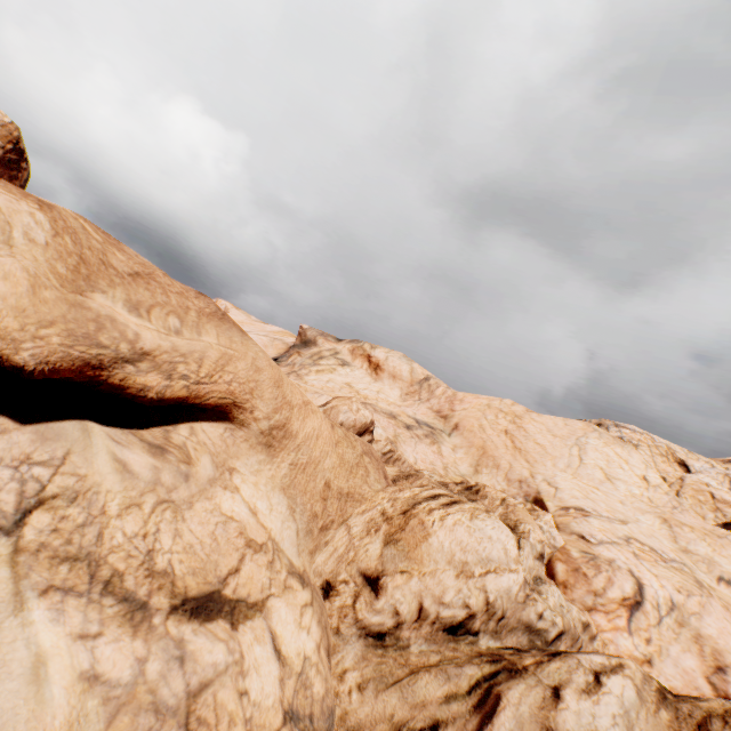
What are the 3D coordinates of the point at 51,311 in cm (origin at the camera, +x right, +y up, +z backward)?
(-525, 91, -612)

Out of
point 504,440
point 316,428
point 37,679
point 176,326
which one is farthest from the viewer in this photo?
point 504,440

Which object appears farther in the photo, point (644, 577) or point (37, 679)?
point (644, 577)

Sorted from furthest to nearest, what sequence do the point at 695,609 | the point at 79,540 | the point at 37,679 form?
the point at 695,609 → the point at 79,540 → the point at 37,679

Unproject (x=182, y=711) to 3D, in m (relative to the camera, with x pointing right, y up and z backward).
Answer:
(-2.34, -4.41, -4.66)

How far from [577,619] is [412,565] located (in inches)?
181

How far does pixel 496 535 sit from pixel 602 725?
3.76 metres

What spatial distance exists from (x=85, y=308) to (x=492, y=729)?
10107 millimetres

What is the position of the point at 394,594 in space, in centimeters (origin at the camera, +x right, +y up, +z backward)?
(68, -533, -850)

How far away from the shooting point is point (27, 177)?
60625 millimetres

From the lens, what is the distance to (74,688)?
13.4 ft

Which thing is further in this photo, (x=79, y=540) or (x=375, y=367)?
(x=375, y=367)

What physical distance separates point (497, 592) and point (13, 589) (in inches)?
344

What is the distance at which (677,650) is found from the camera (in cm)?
1245

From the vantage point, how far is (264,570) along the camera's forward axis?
7.58 m

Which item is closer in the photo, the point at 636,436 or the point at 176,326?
the point at 176,326

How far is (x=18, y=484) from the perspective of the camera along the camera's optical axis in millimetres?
5797

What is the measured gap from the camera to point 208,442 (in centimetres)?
829

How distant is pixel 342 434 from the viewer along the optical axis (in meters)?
11.6

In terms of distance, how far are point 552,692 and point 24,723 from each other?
7.29 m

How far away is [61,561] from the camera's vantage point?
5.28m

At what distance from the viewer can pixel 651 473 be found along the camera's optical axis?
819 inches

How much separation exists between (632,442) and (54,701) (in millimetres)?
83674
